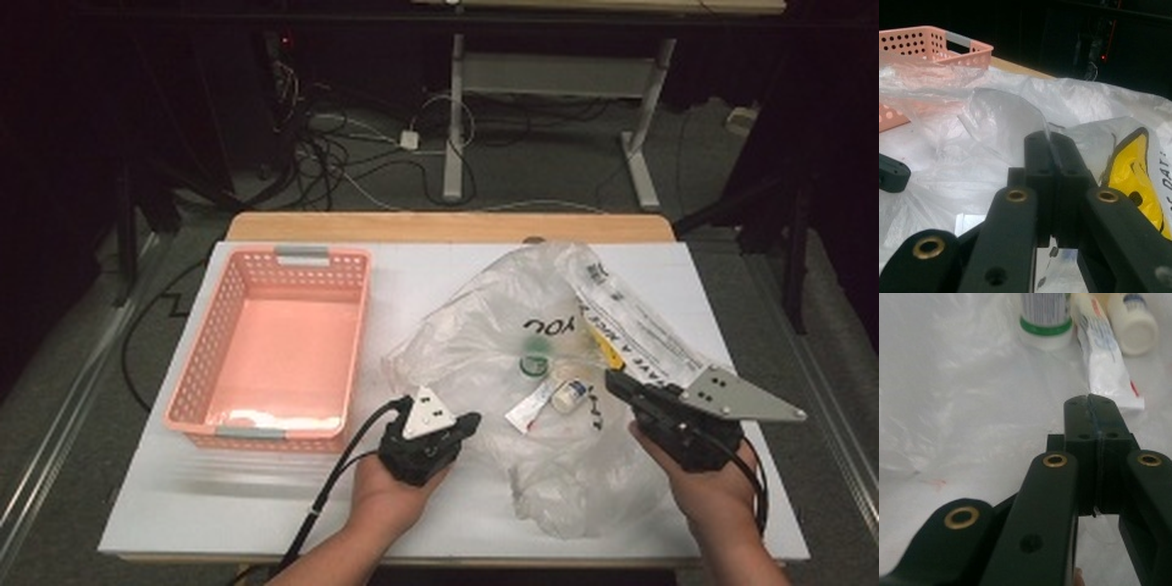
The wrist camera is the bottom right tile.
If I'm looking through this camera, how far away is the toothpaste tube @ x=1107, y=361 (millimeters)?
174 millimeters
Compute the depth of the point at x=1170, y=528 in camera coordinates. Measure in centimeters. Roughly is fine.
5 centimeters
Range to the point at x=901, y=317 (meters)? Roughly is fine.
0.22 meters
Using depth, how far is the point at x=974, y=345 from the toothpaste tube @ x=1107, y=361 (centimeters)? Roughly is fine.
9 centimeters
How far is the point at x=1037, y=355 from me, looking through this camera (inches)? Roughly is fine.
8 inches
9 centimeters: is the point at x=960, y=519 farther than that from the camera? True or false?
False
